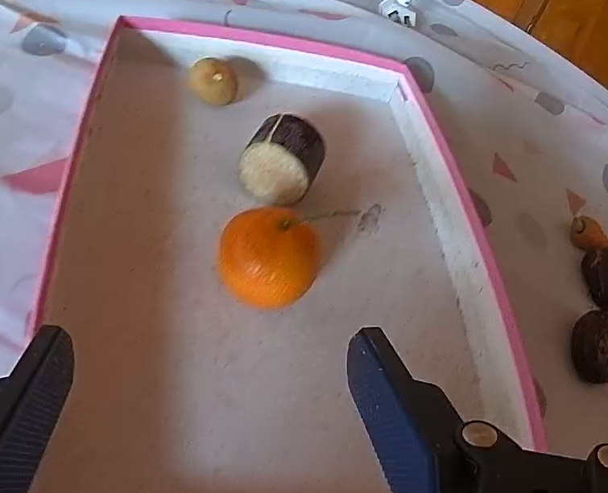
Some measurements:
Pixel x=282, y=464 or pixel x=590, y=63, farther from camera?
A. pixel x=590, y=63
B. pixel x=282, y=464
A
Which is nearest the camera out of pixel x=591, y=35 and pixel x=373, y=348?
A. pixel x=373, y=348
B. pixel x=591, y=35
A
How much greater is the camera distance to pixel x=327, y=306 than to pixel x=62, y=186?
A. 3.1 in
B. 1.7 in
B
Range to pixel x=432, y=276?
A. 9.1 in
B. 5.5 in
A
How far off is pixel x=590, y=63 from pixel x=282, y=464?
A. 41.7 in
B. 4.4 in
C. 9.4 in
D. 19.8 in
D
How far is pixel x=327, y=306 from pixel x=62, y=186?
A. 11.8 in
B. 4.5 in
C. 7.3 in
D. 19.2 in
B
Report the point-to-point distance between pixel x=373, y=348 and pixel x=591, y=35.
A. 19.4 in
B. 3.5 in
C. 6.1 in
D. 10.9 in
A
